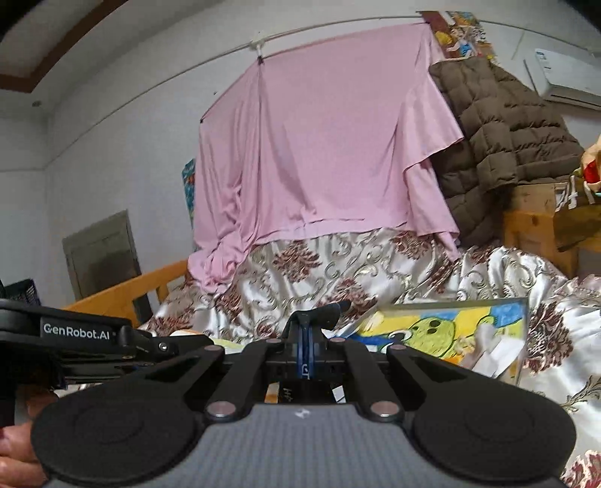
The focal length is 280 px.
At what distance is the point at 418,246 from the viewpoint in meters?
0.781

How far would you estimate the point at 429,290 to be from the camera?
687mm

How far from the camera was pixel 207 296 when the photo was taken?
0.828 metres

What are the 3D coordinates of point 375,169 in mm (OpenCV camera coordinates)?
(305, -393, 1128)

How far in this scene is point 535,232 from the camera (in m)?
0.503

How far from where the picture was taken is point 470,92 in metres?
0.623

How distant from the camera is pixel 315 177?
1.152m

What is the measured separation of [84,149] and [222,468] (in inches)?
91.80

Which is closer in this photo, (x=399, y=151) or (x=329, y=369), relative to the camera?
(x=329, y=369)

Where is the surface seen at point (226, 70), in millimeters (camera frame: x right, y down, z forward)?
(-422, -1037, 1219)

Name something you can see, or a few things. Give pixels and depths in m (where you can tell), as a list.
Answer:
- thin dark sock [331,310]
- box [450,330]: 0.454 m

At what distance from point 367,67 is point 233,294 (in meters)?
1.165

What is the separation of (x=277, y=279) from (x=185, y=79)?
52.89 inches

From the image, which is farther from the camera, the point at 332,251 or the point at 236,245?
the point at 236,245

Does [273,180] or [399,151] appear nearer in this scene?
[399,151]

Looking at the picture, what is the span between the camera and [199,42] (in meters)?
1.194

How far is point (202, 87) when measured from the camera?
1.259 meters

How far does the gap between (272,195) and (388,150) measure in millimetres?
551
